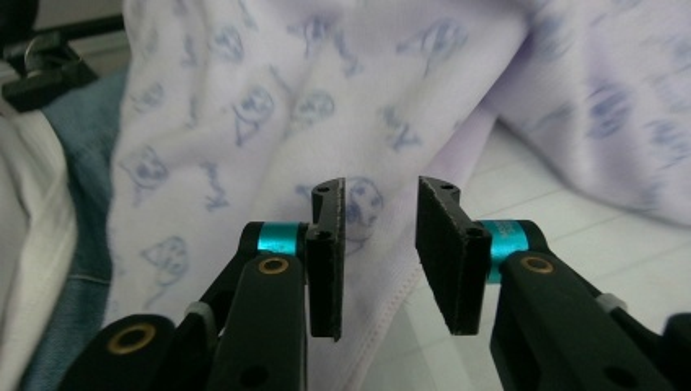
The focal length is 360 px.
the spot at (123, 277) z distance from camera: 15.2 centimetres
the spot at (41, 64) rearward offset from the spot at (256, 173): 76.5 centimetres
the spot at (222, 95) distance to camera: 17.6 centimetres
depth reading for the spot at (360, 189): 13.7 centimetres
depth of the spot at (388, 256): 12.6 centimetres
